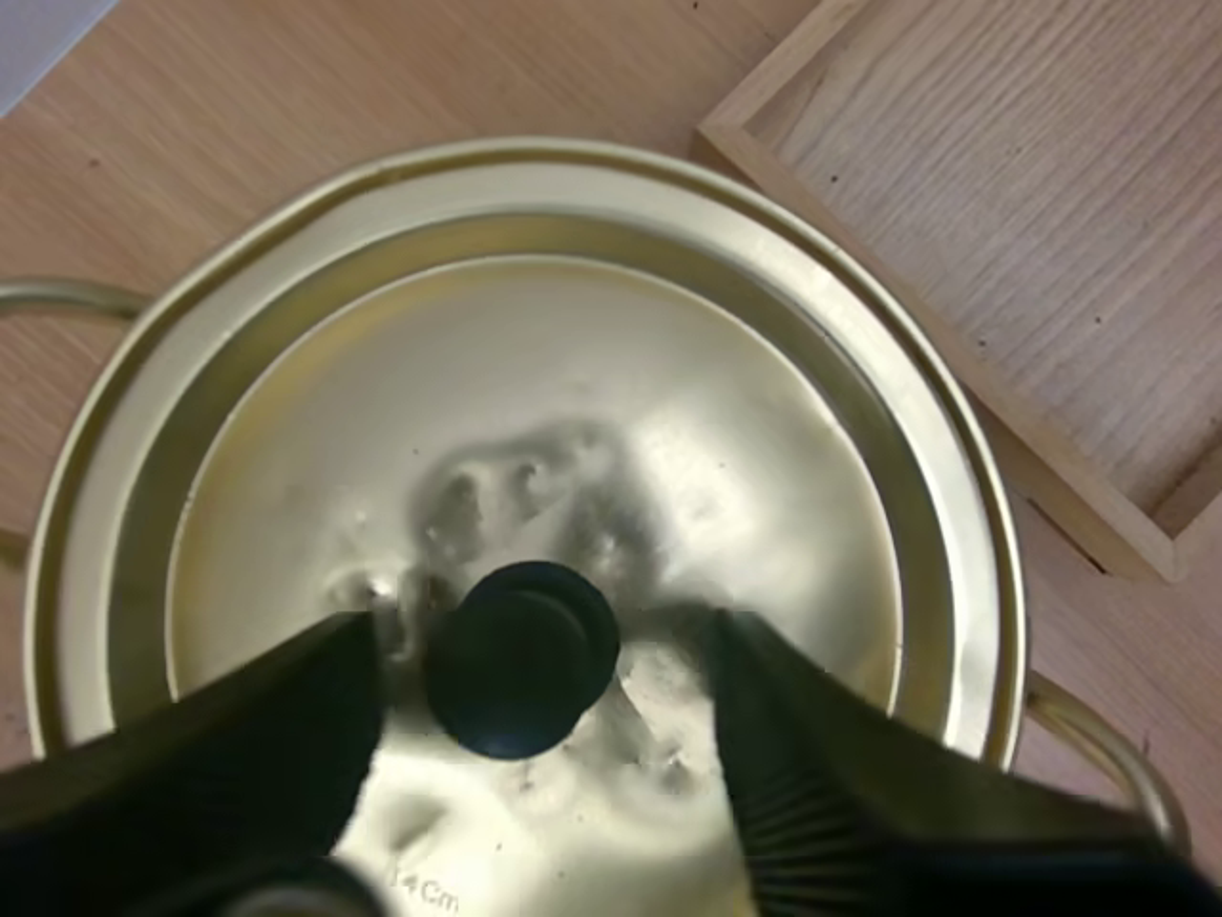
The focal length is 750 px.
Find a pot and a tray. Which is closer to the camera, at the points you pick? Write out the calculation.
Pot: at (478, 358), depth ~ 13.2 cm
Tray: at (1012, 157), depth ~ 19.5 cm
Compare the depths: 13.2 < 19.5
Answer: pot
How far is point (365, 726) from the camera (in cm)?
12.1
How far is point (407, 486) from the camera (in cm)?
13.5
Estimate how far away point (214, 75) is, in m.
0.20
